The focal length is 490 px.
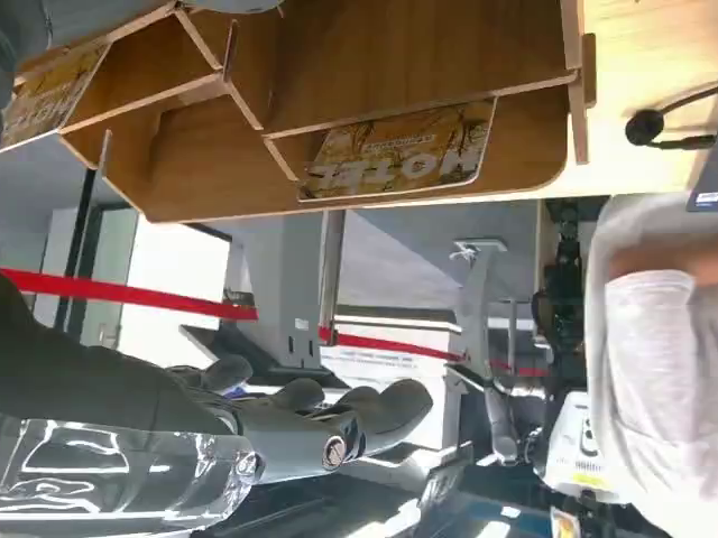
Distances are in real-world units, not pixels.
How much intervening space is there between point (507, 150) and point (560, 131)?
0.016 m

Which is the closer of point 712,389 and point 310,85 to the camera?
point 310,85

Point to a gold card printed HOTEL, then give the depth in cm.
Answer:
(398,150), 14.2 cm

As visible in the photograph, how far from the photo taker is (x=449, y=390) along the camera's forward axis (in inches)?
223.81

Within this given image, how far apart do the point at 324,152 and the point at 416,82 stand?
35 millimetres

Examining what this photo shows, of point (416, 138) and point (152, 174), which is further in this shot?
point (152, 174)

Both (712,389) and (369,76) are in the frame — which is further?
(712,389)

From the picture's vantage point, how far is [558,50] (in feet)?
0.437

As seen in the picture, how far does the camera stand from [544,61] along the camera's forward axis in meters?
0.134

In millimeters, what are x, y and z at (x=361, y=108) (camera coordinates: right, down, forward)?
(1, -51, 153)

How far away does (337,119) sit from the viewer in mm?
157

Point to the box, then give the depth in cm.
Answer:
(375, 55), 15.8 cm

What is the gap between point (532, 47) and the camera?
0.447ft

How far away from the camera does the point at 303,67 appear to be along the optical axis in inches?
6.69

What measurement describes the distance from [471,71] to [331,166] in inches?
1.89

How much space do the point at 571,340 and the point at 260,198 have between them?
5.947 ft

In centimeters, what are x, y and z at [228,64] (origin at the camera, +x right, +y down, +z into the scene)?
(-4.2, -6.6, 15.4)

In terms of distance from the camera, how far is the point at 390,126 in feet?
0.496

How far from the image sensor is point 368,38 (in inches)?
6.36
